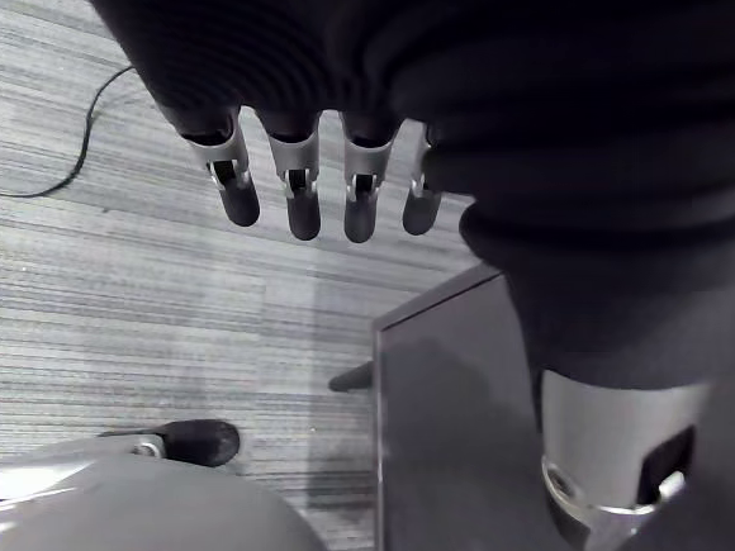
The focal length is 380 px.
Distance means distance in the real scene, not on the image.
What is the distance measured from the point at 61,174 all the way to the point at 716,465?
80.6 centimetres

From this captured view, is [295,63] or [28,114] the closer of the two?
[295,63]

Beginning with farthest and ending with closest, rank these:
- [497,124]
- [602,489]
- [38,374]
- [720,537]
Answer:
[38,374], [720,537], [602,489], [497,124]

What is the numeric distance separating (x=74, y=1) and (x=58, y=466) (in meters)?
0.819

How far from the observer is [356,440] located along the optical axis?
676 millimetres

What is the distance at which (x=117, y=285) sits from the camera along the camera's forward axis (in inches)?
23.69

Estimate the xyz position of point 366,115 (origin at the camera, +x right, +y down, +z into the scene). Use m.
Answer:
(0.000, -0.043, 0.103)

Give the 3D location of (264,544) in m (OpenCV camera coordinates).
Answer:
(-0.032, 0.083, 0.117)

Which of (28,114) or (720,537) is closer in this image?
(720,537)

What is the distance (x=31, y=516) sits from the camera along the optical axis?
0.124 meters

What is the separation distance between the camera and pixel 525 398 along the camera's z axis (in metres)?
0.241

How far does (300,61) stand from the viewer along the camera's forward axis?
7.2cm

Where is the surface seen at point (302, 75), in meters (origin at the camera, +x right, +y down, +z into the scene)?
(-0.013, -0.039, 0.075)

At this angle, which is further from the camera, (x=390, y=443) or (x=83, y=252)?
(x=83, y=252)

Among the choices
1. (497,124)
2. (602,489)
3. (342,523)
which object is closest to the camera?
(497,124)

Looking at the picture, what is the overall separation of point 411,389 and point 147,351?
43.7 centimetres

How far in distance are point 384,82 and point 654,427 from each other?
7.1 centimetres

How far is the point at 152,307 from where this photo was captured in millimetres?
613

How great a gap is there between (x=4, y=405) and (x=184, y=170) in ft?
1.405

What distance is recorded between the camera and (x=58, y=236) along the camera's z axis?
0.589m

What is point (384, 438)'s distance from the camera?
16.55 inches

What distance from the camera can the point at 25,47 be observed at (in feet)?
2.080

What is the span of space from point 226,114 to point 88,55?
2.603 ft
